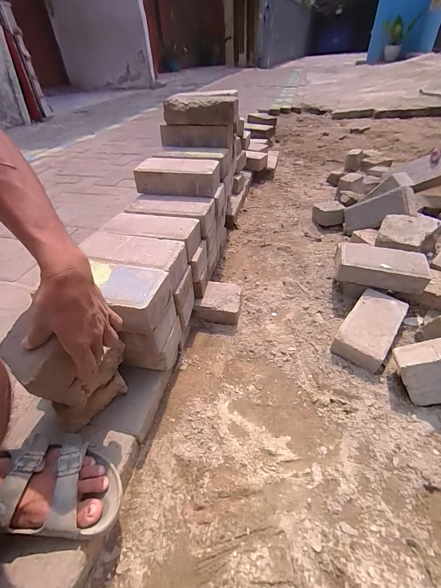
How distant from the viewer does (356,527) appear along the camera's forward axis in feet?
1.376

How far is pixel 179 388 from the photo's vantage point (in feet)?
1.944

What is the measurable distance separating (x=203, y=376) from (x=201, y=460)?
0.547 ft

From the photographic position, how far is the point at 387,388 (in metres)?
0.585

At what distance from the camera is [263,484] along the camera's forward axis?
46.7 cm

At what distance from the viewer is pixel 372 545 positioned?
403 millimetres

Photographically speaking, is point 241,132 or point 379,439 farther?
point 241,132

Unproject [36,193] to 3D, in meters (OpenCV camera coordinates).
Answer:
(-0.209, -0.114, 0.319)

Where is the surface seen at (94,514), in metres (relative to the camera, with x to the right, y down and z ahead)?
(-0.165, 0.290, 0.370)

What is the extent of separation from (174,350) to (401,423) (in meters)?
0.460

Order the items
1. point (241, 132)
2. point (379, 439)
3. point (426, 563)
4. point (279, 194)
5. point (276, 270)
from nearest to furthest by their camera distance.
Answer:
point (426, 563) → point (379, 439) → point (276, 270) → point (241, 132) → point (279, 194)

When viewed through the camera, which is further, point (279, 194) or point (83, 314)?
point (279, 194)

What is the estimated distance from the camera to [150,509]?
438 millimetres

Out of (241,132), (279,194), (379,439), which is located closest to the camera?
(379,439)

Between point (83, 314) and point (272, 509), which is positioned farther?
point (272, 509)

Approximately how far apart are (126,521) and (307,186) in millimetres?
1370

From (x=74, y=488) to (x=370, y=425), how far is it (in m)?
0.505

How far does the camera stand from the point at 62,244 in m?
0.319

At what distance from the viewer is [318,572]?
381mm

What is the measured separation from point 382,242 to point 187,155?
597 mm

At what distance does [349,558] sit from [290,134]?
222.9 centimetres

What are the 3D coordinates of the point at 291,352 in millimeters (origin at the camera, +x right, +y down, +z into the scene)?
(167, 139, 665)

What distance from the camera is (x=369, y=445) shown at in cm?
50.9
